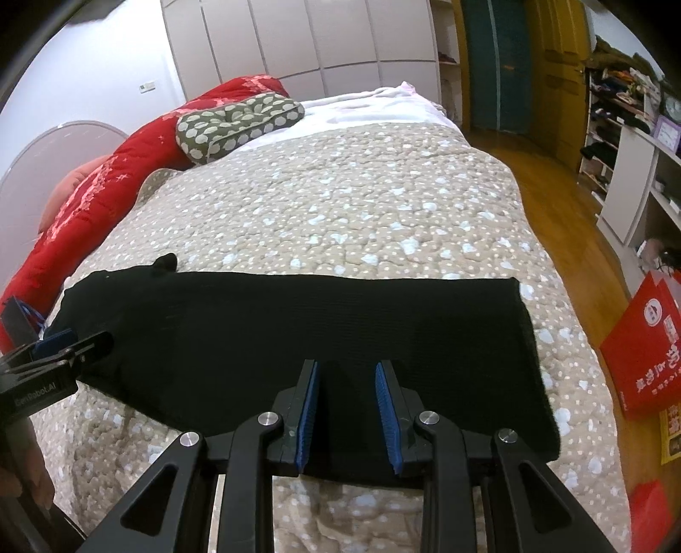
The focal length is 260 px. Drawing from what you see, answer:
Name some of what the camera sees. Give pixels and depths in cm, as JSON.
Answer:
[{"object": "beige quilt", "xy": [341, 204], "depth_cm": 26.9}]

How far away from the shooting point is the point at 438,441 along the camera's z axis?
6.5 cm

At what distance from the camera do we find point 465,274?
0.584 feet

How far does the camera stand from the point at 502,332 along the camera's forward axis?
126mm

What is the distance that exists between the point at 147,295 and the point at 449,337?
0.250 meters

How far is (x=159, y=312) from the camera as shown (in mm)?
185

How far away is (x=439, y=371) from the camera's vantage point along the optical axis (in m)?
0.124

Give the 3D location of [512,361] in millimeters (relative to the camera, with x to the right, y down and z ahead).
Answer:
(91, 31, 116)

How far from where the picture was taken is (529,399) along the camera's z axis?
10.3 cm

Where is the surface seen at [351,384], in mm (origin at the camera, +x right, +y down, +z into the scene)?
(5, 42, 130)

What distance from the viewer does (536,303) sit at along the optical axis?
15.2 centimetres

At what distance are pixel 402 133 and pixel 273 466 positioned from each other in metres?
0.491

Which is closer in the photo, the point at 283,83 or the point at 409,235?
the point at 409,235

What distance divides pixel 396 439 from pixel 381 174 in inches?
12.27

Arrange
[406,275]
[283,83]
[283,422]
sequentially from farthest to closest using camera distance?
[283,83] > [406,275] > [283,422]

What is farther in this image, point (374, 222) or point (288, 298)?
point (374, 222)

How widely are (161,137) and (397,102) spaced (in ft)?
2.655

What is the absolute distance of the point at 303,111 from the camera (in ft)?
2.370
